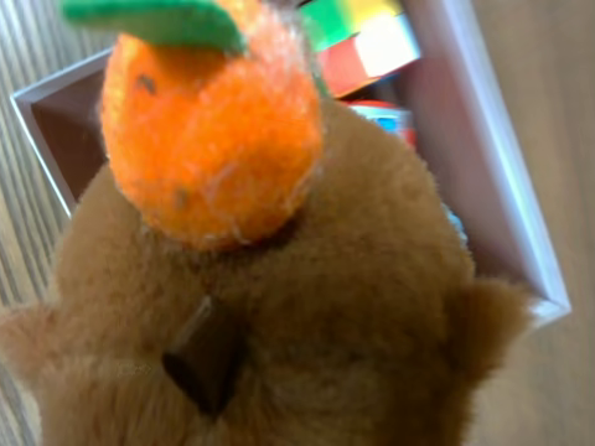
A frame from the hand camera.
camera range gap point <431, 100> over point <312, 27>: 3 cm
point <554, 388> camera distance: 32 cm
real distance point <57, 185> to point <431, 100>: 20 cm
